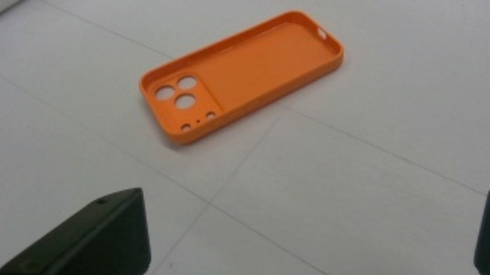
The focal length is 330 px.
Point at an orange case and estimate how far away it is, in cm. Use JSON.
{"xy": [219, 83], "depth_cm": 26.5}
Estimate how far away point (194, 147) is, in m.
0.24
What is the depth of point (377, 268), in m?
0.19
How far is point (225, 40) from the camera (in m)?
0.28
